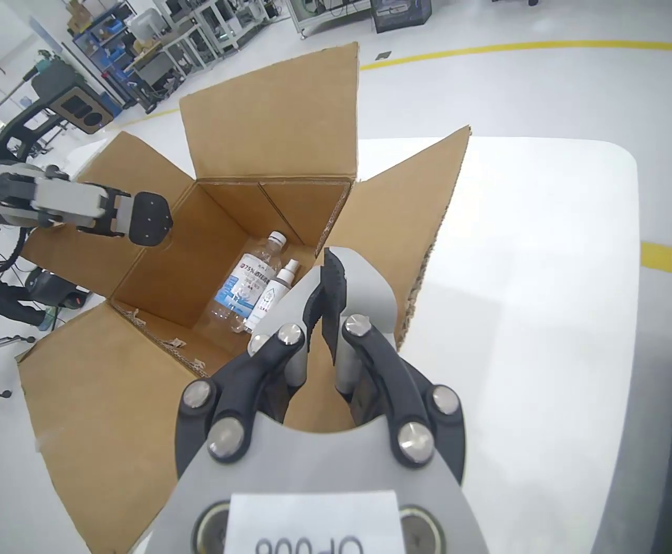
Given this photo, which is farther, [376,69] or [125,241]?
[376,69]

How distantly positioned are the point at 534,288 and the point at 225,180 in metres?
0.44

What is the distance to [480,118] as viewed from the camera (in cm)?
126.8

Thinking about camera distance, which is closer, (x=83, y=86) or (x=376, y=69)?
(x=83, y=86)

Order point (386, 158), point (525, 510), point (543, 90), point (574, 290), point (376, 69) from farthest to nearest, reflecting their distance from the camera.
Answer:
point (376, 69)
point (543, 90)
point (386, 158)
point (574, 290)
point (525, 510)

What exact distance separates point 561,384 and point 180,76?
5.82m

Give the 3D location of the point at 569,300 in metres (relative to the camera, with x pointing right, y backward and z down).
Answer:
(0.274, -0.262, 0.037)

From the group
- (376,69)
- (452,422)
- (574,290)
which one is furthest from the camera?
(376,69)

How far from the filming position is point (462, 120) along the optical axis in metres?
1.31

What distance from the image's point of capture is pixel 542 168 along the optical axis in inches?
13.74

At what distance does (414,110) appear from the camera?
4.911 feet

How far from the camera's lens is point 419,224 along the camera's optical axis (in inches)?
5.93

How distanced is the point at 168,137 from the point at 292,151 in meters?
3.57

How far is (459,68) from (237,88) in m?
1.93

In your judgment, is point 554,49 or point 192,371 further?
point 554,49

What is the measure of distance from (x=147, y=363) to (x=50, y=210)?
5.79 inches

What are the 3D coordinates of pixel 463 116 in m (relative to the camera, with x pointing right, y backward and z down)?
(0.758, -1.323, -0.829)

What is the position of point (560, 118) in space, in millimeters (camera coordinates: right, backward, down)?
(1114, -1080, -705)

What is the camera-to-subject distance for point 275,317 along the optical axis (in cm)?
9.6

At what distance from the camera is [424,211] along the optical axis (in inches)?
6.06

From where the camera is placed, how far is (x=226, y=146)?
33.6 cm

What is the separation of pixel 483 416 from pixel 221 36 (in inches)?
217.74

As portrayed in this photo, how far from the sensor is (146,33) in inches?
146.81
